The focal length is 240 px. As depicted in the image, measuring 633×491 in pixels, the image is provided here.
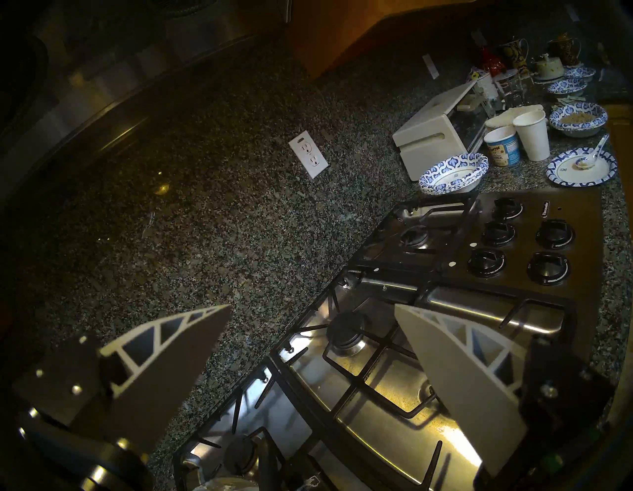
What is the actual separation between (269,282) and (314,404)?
29.9 centimetres

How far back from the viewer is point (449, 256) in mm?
455

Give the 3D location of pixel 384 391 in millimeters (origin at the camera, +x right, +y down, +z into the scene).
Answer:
(108, 222, 340)

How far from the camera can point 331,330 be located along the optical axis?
48.3cm

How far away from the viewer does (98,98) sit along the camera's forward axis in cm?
33.5

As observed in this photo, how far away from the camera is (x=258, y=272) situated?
0.575m

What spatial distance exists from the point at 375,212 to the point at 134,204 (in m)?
0.643

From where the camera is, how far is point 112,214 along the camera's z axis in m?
0.417

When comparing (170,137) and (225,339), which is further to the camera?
(225,339)

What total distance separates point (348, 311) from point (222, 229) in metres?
0.326

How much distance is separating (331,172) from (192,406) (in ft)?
2.254

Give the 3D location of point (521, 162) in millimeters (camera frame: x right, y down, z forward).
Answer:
(549, -211, 545)

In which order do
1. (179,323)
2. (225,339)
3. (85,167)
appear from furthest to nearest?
1. (225,339)
2. (85,167)
3. (179,323)

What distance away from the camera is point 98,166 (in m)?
0.395

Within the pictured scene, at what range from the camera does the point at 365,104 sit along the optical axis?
0.732 meters

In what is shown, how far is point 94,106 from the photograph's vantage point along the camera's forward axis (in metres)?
0.336

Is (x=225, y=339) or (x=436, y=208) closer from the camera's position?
(x=225, y=339)
